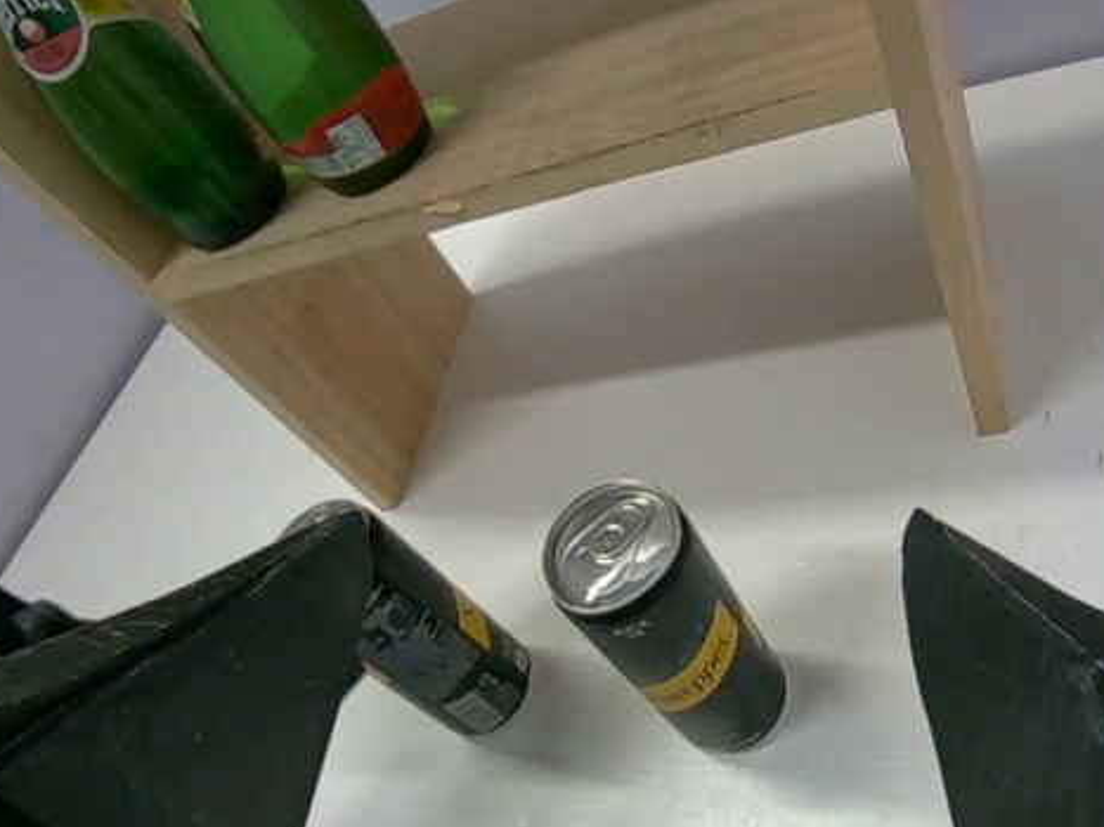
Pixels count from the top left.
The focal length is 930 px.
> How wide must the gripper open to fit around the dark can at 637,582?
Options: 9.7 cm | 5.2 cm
5.2 cm
